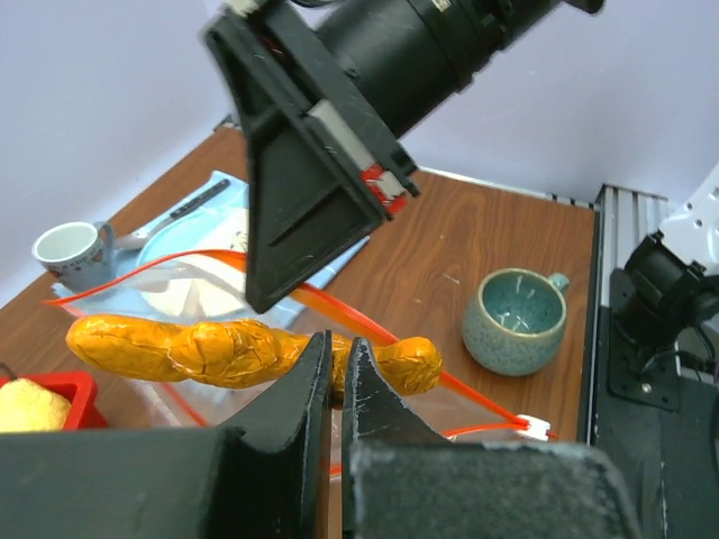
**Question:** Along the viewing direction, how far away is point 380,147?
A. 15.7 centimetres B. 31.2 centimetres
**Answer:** A

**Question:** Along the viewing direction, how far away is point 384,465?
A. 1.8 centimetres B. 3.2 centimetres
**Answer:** B

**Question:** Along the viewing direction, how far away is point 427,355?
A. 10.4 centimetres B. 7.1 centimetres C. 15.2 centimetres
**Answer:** C

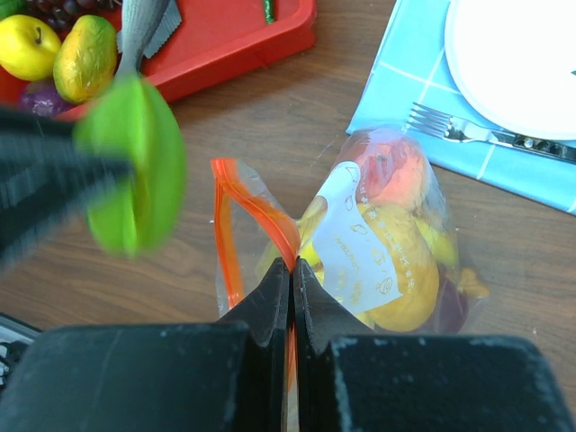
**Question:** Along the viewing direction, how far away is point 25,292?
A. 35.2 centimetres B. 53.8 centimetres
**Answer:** B

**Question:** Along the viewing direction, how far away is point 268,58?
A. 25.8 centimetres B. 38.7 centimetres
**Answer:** B

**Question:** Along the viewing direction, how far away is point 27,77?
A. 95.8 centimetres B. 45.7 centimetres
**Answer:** B

